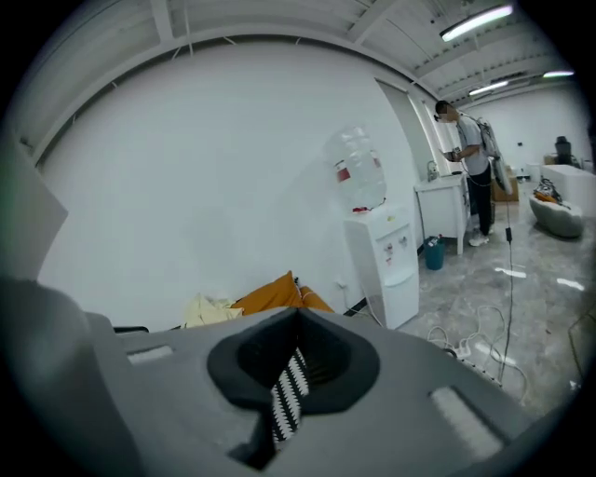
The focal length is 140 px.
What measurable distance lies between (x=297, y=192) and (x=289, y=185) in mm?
65

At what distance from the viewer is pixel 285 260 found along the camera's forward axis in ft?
2.755

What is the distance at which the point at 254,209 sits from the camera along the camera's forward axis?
0.758 metres

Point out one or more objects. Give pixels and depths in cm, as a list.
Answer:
- cloth [209,310]: 55.9 cm

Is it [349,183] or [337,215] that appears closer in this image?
[349,183]

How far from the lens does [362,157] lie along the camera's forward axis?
0.611 metres

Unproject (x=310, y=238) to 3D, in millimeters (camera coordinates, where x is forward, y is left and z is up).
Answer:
(885, -72, 3)

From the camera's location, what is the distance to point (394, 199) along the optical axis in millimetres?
1144

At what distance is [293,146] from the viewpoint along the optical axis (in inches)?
31.53

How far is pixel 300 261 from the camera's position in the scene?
2.864 ft

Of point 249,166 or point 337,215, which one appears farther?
point 337,215

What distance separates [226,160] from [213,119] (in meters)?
0.308

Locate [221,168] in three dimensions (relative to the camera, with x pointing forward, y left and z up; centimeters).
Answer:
(67.4, 43.4, 39.1)

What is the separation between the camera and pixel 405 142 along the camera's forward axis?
1206mm

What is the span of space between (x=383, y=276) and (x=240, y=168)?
990 mm

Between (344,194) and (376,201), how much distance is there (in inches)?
7.46

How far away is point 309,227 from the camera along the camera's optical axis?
2.881 feet

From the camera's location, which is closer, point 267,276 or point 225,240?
point 225,240
